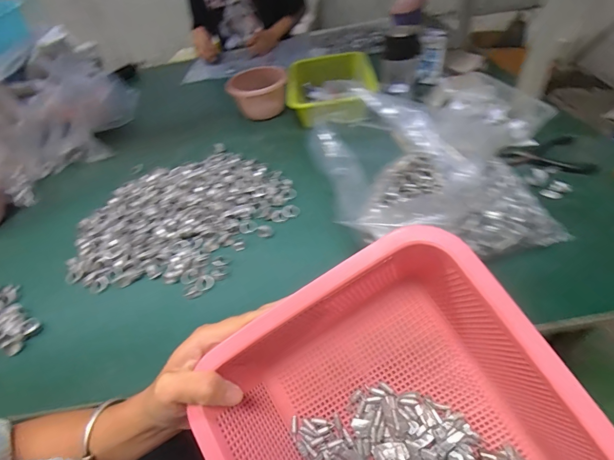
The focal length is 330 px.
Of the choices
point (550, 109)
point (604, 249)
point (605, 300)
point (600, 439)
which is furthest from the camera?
point (550, 109)

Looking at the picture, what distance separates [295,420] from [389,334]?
0.368 feet

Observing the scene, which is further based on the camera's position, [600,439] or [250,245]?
[250,245]

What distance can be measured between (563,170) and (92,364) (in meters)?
0.771

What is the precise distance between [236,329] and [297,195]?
0.391 m

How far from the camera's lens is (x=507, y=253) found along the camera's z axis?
1.454ft

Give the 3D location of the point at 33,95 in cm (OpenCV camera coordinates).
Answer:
(-75.3, -37.0, 90.5)

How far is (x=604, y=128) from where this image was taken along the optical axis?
1810 mm

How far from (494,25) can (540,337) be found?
7.097ft

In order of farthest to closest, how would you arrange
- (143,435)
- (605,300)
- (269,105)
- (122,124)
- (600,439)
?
1. (122,124)
2. (269,105)
3. (605,300)
4. (143,435)
5. (600,439)

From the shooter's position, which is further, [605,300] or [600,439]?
[605,300]

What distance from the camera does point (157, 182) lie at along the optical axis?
0.618 meters

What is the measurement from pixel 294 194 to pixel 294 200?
0.046ft

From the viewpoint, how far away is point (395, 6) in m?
0.775

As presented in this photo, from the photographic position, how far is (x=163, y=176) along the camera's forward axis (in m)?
0.625

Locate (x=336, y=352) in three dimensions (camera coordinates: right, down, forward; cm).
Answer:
(2.7, 10.9, 29.3)

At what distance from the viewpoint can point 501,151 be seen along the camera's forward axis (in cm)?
61.4

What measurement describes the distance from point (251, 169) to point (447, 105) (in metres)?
0.446

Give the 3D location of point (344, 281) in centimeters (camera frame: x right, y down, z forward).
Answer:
(2.6, 3.6, 22.7)

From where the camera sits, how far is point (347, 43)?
41.53 inches

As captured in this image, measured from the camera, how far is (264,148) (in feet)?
2.446

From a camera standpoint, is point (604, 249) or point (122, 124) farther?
point (122, 124)

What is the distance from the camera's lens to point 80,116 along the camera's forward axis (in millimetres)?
862
